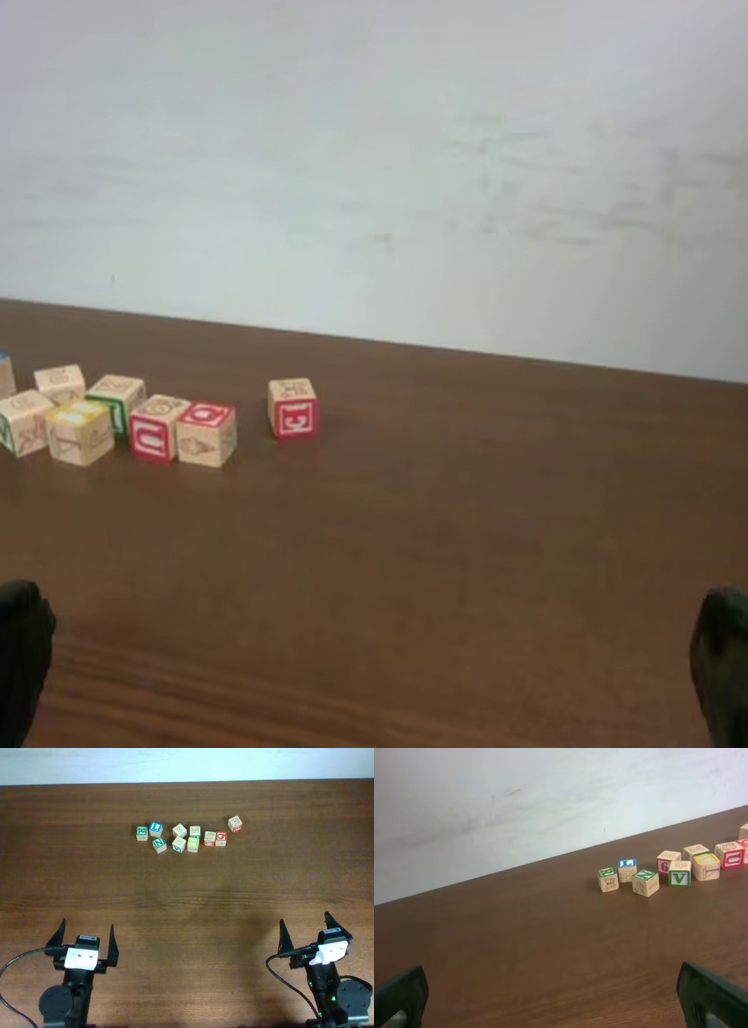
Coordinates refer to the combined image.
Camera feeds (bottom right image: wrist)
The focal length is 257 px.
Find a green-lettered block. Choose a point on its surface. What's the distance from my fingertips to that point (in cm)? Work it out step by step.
Where the fingertips would meet: at (551, 977), depth ≈ 9.5 cm
Green-lettered block: at (645, 882), depth ≈ 39.1 cm
Forward = object depth - fingertip depth = 39.1 - 9.5 = 29.6 cm
Right of the fingertips ≈ 14.2 cm
Down from the fingertips ≈ -4.1 cm
Straight-line distance = sqrt(forward^2 + right^2 + down^2) = sqrt(29.6^2 + 14.2^2 + (-4.1)^2) = 33.1 cm
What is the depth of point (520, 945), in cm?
37.9
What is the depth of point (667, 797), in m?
0.577
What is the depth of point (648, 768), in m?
0.543
